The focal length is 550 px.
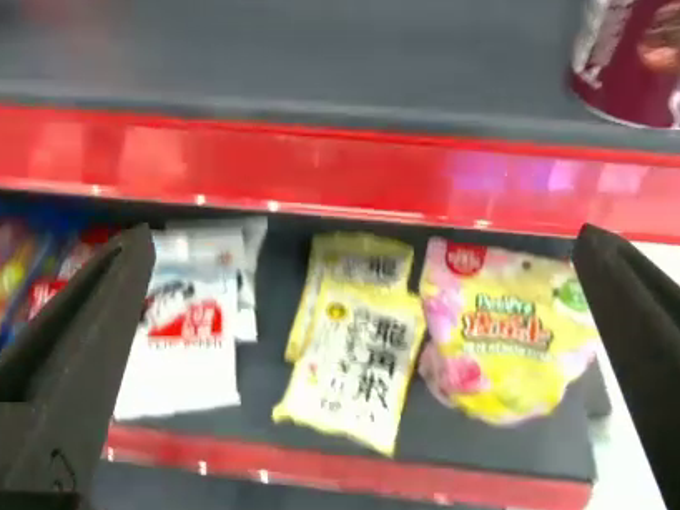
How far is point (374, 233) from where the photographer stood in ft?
2.449

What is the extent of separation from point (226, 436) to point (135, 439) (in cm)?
10.8

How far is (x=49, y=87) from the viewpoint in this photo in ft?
0.844

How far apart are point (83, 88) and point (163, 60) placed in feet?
0.140

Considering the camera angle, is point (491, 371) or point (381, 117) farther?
point (491, 371)

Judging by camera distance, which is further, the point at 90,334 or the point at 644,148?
the point at 644,148

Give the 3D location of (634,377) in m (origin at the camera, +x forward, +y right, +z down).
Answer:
(0.104, 0.055, 0.023)

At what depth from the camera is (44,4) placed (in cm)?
32.8

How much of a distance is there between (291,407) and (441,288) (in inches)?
8.25

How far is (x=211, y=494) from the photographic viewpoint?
0.935 m

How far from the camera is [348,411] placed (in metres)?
0.585

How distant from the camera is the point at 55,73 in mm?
271

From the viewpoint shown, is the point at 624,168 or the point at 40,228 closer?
the point at 624,168

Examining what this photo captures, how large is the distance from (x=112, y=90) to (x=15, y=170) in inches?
2.42

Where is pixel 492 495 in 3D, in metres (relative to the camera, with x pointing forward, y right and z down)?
(0.586, 0.164, 0.258)

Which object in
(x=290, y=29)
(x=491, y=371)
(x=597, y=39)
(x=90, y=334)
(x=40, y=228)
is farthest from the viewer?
(x=40, y=228)

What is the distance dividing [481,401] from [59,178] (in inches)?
18.54

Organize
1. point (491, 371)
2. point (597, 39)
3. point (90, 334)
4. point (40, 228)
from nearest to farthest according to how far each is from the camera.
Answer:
point (90, 334), point (597, 39), point (491, 371), point (40, 228)

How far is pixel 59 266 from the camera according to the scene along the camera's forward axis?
0.715 metres

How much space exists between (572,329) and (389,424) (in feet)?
0.688

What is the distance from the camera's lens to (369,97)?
25.3 centimetres

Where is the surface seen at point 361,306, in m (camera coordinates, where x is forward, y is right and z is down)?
(0.663, 0.028, 0.063)

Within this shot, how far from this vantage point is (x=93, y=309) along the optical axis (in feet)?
0.318
